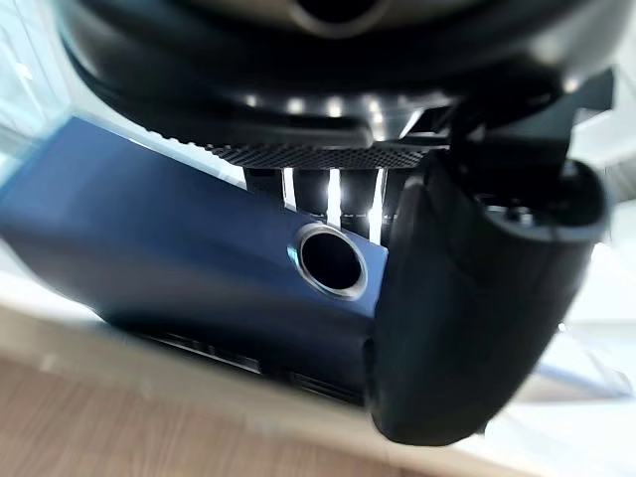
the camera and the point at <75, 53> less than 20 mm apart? Nope.
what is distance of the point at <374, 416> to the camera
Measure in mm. 76 mm.
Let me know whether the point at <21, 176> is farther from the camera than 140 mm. Nope.
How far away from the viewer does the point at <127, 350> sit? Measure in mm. 110 mm.
